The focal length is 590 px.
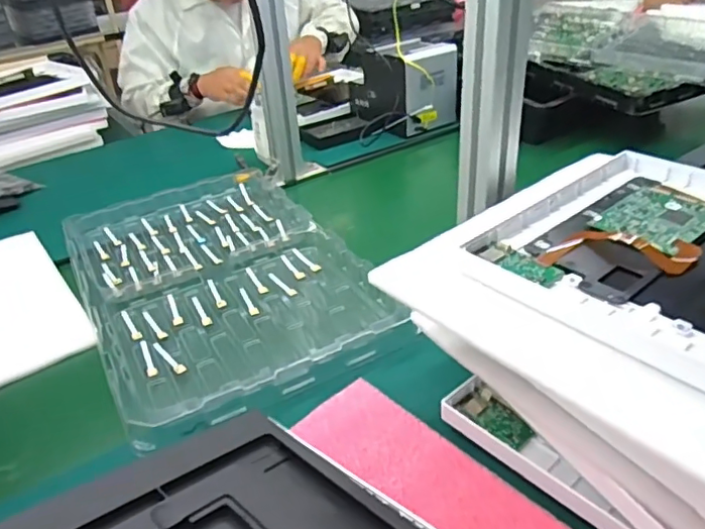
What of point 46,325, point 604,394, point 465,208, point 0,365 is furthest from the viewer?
point 46,325

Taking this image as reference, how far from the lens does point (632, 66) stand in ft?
3.415

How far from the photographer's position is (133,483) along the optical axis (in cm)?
37.8

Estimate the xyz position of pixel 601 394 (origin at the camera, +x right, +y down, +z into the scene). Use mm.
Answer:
(138, 72, 333)

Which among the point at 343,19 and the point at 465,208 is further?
the point at 343,19

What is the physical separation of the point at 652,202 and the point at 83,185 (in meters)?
0.888

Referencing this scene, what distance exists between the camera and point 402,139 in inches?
41.47

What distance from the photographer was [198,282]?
2.337 ft

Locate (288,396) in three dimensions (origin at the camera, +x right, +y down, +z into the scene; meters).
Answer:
(-0.059, 0.122, 0.543)

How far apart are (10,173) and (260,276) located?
59.5 centimetres

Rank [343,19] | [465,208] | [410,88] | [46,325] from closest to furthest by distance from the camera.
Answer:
[465,208]
[46,325]
[410,88]
[343,19]

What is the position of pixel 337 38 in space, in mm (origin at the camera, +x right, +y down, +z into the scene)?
(-37, -536, 1395)

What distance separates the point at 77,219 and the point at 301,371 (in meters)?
0.456

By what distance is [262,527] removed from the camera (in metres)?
0.359

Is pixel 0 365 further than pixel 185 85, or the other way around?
pixel 185 85

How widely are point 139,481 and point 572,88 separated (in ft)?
3.051

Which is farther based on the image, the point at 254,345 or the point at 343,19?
the point at 343,19

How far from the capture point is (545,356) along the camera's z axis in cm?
36.9

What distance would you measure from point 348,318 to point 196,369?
0.556 ft

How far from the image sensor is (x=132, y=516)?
0.342 meters

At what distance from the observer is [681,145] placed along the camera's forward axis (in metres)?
1.158

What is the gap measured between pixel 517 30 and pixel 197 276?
0.452 meters

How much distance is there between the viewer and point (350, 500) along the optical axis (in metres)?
0.397
